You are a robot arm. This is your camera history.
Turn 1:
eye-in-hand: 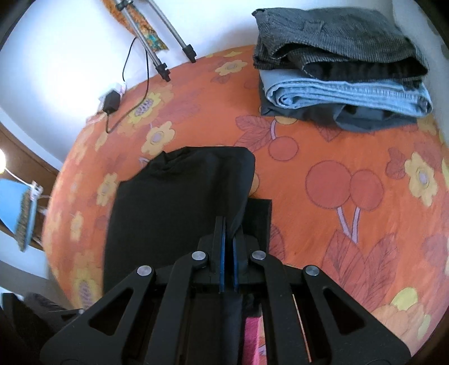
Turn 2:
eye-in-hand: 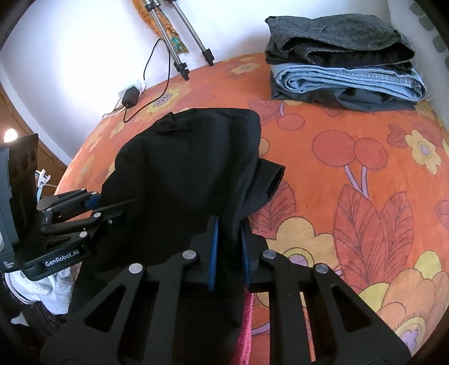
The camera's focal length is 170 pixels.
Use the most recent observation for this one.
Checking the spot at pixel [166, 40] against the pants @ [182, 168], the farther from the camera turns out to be the spot at pixel [166, 40].
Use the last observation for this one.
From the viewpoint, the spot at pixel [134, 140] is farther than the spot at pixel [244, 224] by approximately 6.0 cm.
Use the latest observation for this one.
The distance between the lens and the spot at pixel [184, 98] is 32.6 cm.
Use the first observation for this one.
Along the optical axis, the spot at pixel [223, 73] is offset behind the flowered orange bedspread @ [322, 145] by 13.3 cm.
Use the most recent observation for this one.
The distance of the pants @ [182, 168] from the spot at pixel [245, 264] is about 10.1 cm.
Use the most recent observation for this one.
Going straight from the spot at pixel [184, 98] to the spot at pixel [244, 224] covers 30.8 cm.
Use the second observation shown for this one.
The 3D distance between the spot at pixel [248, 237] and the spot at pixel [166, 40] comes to 47.9 cm.
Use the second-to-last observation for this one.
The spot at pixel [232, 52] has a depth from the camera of 33.2 cm.
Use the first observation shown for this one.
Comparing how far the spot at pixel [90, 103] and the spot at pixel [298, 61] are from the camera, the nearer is the spot at pixel [298, 61].
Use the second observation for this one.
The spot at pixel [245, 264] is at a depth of 7.3 cm.
